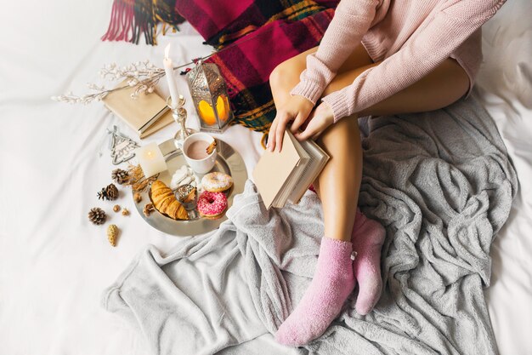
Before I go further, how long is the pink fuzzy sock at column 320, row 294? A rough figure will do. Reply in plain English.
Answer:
0.3m, roughly.
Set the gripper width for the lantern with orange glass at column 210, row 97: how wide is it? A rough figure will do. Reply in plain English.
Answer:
Close to 0.1m.
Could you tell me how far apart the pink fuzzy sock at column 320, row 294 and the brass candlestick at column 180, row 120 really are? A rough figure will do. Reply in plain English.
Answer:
Looks like 0.6m.
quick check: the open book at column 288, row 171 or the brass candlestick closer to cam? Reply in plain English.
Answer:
The open book, by the look of it.
